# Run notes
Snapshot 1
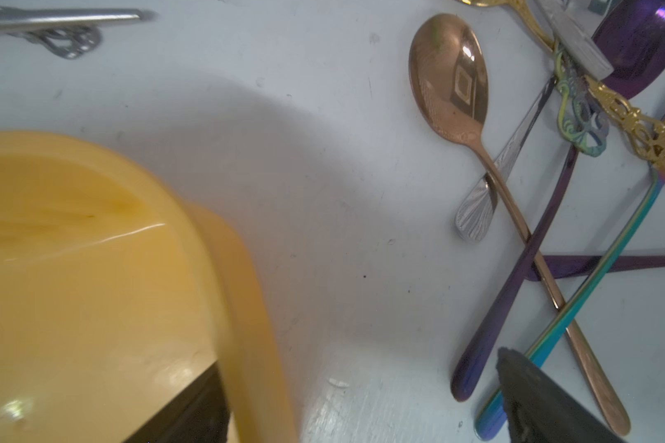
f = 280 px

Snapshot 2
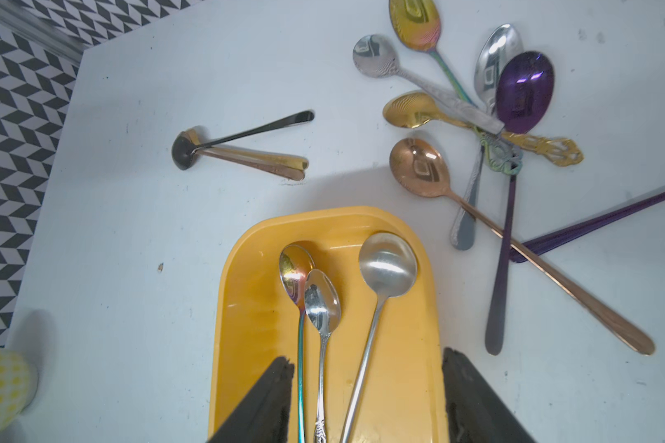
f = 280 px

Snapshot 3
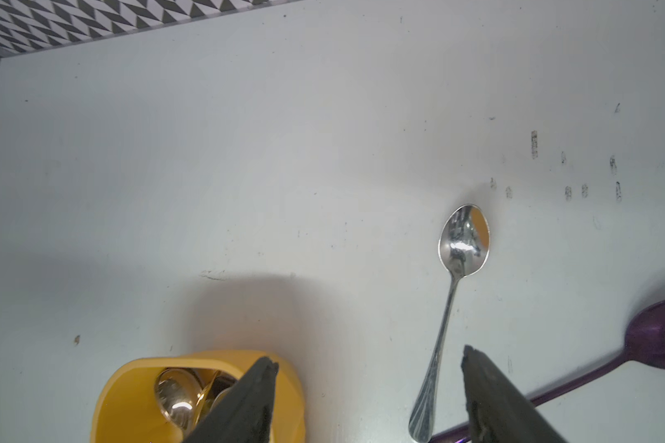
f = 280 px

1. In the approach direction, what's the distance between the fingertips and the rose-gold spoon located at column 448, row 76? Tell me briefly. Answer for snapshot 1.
Roughly 9.2 cm ahead of the tips.
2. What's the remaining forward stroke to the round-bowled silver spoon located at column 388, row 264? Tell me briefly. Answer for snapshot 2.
Approximately 9.9 cm.
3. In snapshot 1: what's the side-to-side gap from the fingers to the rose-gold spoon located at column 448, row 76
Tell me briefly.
Just about 4.7 cm to the right.
